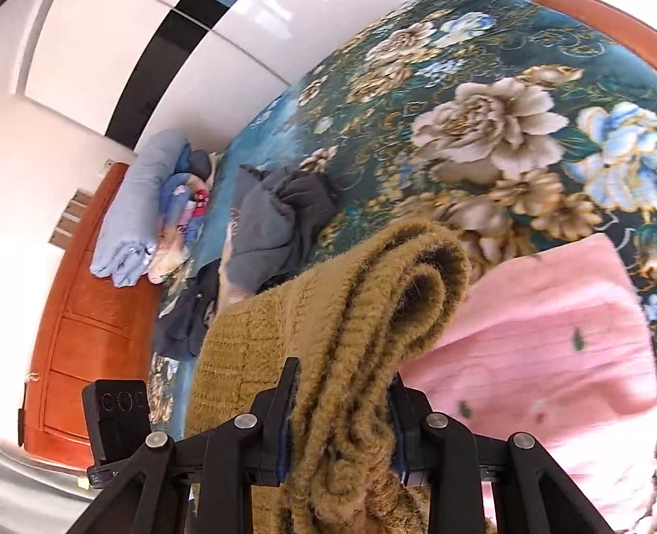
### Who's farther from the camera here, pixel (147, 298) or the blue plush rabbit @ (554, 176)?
No blue plush rabbit in this image

### Quick one: depth of the rolled blue quilt?
0.996 meters

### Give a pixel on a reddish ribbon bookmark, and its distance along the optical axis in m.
Can't see any reddish ribbon bookmark

### I need to know: is the flowery green blanket @ (482, 103) nearer the camera than pixel (260, 477) is? Reply YES or NO.
NO

